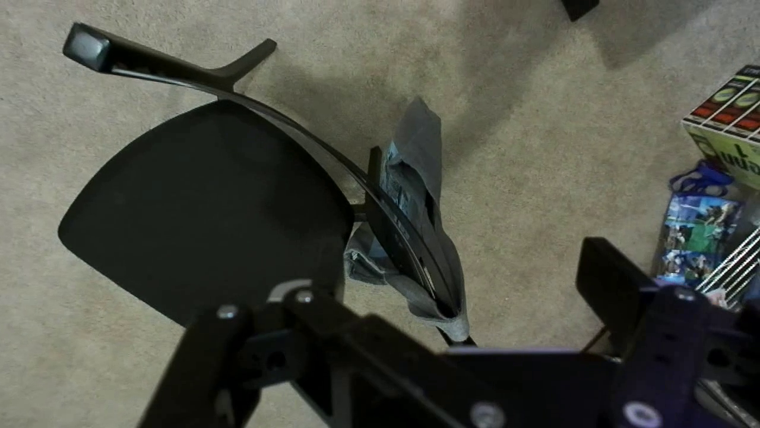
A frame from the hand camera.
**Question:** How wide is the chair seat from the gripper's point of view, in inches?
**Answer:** approx. 15 in

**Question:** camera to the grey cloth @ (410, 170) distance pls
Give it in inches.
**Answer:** approx. 26 in

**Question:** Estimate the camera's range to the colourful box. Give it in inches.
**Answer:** approx. 47 in

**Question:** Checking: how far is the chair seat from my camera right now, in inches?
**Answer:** approx. 31 in

